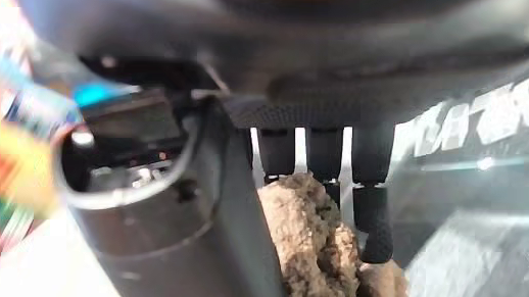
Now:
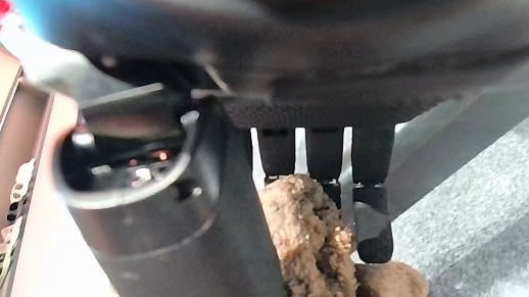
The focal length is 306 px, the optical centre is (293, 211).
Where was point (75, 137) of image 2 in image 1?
on the gripper
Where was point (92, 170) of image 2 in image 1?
on the gripper
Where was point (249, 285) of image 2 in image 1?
on the gripper
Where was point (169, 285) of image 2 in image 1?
on the gripper
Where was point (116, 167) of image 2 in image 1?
on the gripper
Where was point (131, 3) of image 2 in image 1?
on the gripper
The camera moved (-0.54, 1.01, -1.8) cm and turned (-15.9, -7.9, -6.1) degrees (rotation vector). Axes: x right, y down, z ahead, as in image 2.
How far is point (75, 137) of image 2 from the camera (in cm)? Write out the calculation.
Same point in image 1: it moves with the camera, so can't triangulate
Depth ≈ 5.3 cm
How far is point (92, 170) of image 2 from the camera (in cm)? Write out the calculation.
Same point in image 1: it moves with the camera, so can't triangulate
Depth ≈ 5.4 cm
